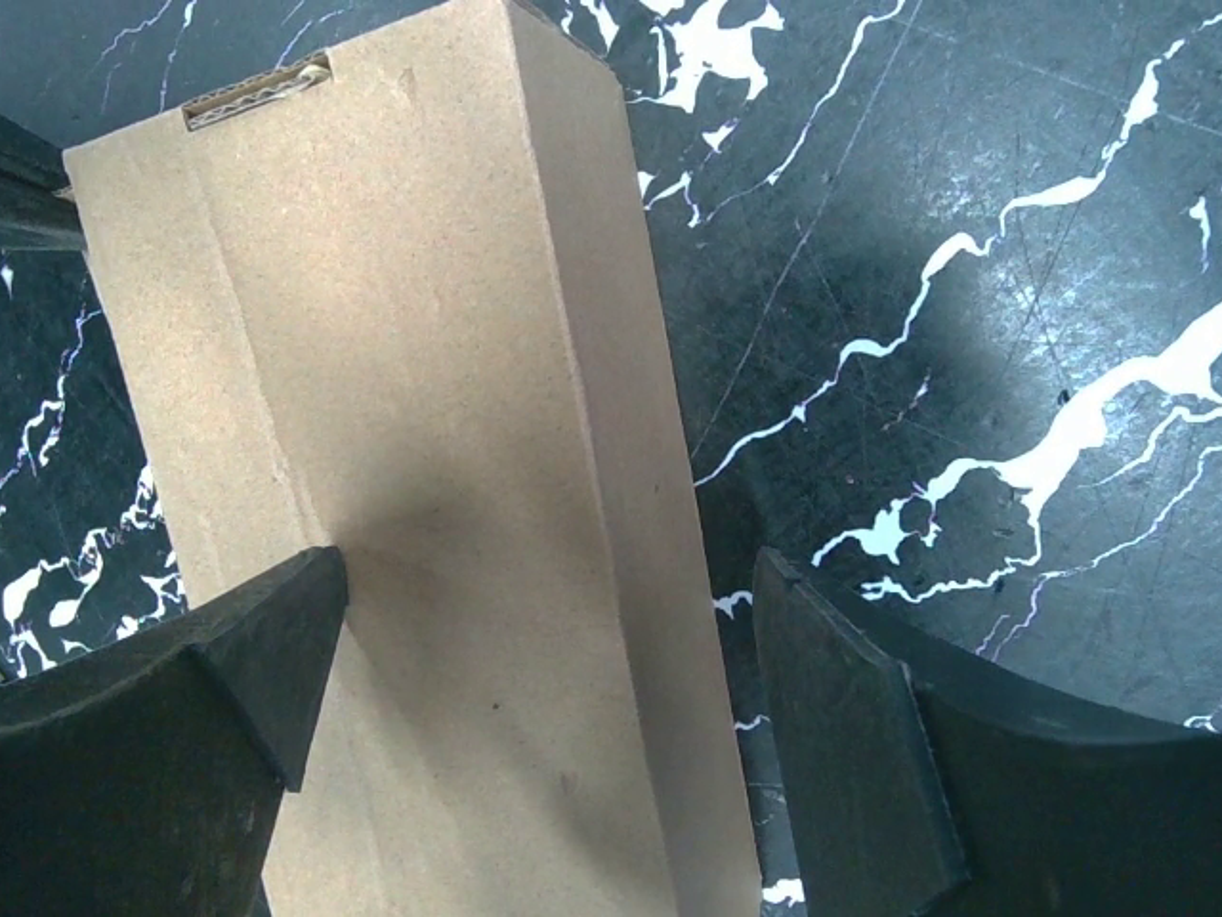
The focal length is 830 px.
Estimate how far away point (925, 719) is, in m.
0.077
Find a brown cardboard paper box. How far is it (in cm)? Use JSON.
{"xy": [375, 266], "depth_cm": 13.2}
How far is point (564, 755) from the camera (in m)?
0.142
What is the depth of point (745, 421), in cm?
16.7
